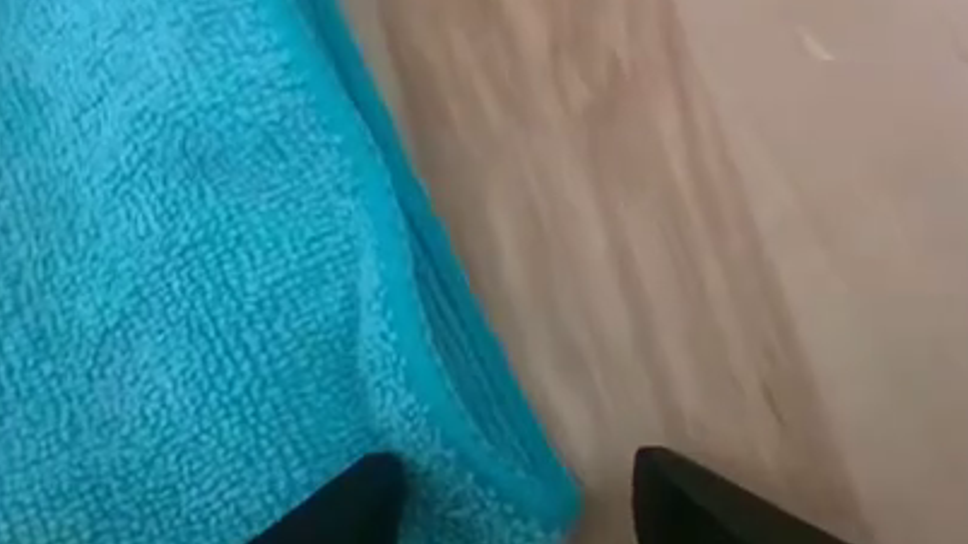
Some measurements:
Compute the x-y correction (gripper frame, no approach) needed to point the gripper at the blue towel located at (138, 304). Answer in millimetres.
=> left by 58 and up by 20
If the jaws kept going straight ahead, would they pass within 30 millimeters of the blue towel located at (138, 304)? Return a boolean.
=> False
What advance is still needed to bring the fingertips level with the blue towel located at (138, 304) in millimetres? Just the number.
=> 22
